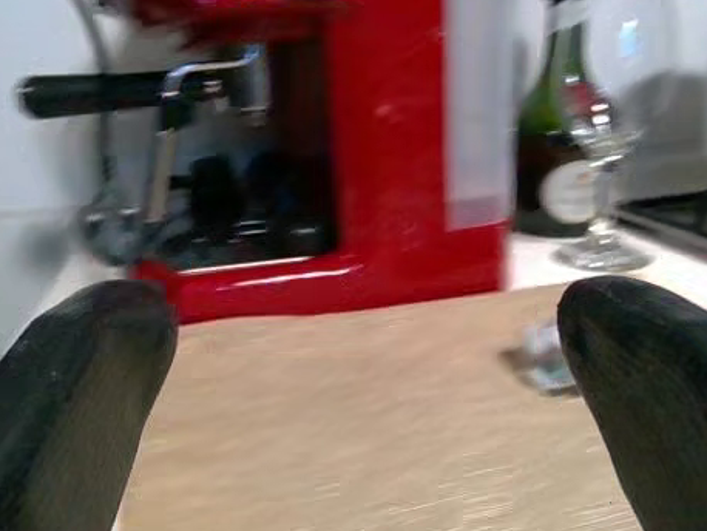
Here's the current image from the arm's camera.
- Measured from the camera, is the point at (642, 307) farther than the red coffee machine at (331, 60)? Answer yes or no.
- No
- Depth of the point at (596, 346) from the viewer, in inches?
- 3.6in, roughly.
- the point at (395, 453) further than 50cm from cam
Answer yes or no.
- No
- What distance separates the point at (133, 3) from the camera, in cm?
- Somewhere near 35.2cm.
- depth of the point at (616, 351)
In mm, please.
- 86mm from the camera.
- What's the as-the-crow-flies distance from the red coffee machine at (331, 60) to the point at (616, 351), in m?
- Roughly 0.291m.
